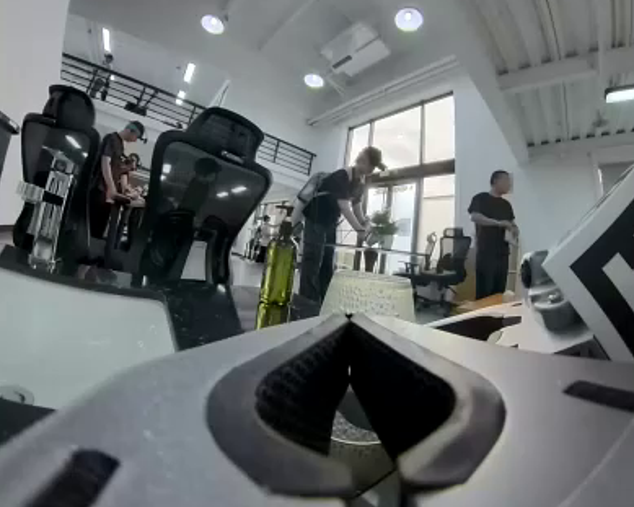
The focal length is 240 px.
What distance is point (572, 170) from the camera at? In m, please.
2.412 m
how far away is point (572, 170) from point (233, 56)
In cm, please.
680.3 cm
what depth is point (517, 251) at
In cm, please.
304.9 cm
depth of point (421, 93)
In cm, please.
409.2 cm
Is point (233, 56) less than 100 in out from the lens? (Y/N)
N
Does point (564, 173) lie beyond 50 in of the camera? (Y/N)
Y
